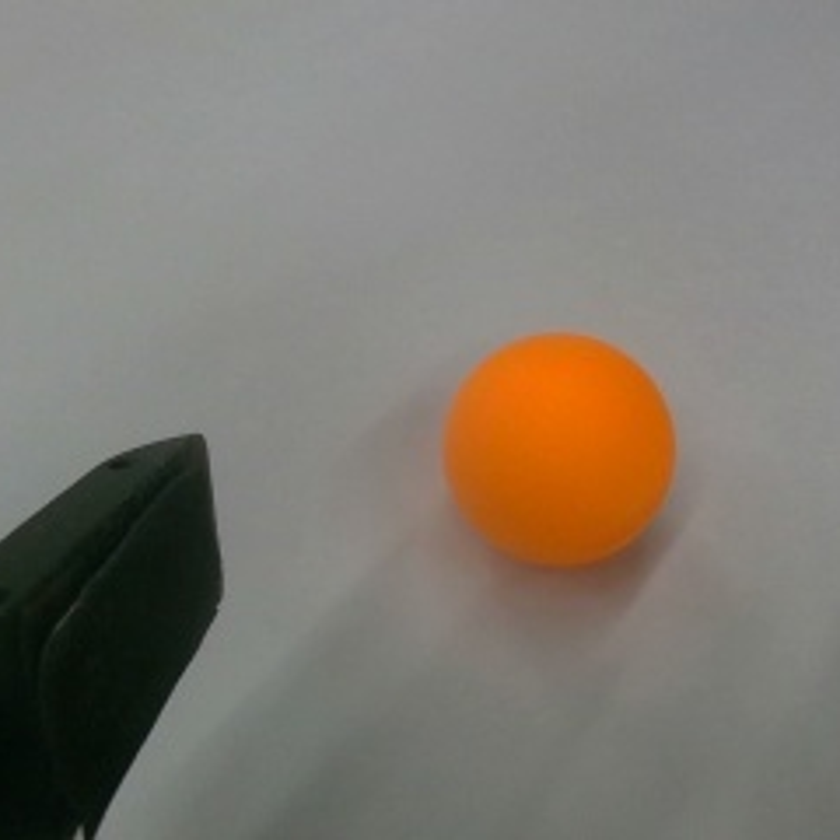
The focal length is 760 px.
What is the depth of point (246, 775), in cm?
11.7
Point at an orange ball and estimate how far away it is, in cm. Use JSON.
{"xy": [558, 453], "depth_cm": 11.8}
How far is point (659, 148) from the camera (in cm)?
22.7
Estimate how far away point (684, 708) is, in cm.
12.9
